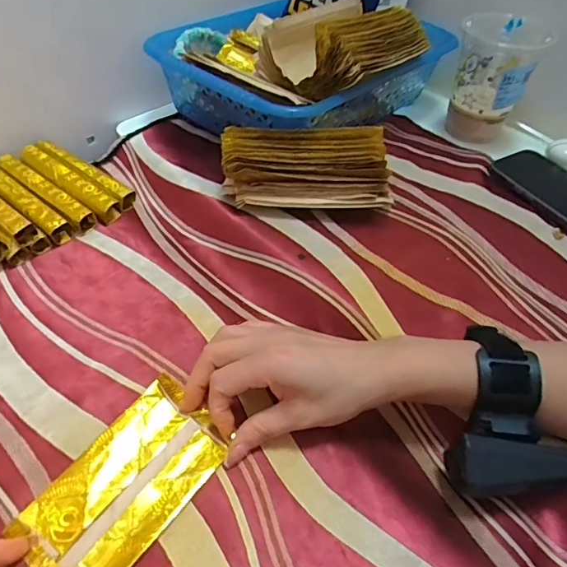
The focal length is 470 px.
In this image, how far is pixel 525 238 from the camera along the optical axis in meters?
0.462

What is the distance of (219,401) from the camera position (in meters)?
0.303

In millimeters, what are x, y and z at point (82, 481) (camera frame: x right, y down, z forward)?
(-124, 122, 292)

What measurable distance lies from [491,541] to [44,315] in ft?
1.154

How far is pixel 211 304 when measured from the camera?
0.392 m

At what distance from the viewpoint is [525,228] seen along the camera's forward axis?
0.472 m

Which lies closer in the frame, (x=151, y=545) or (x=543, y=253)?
(x=151, y=545)

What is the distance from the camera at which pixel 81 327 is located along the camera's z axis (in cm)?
37.2

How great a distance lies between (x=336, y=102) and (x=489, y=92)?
199mm

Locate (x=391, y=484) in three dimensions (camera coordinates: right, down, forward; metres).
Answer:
(0.069, 0.129, 0.311)

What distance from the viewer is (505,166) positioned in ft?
1.948

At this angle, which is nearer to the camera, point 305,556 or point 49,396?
point 305,556

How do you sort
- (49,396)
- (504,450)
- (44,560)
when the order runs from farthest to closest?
1. (49,396)
2. (504,450)
3. (44,560)

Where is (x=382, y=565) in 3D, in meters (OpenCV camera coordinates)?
(0.056, 0.160, 0.275)

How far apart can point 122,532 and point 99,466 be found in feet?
0.146

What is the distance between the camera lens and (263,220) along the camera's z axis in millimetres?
451

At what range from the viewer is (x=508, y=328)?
381 mm

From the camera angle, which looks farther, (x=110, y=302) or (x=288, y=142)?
(x=288, y=142)

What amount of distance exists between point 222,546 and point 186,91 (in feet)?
1.437

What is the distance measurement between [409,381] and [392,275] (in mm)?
139

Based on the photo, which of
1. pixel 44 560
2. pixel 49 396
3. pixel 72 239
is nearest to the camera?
pixel 44 560

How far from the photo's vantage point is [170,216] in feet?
1.582

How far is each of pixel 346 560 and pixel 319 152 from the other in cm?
32.3
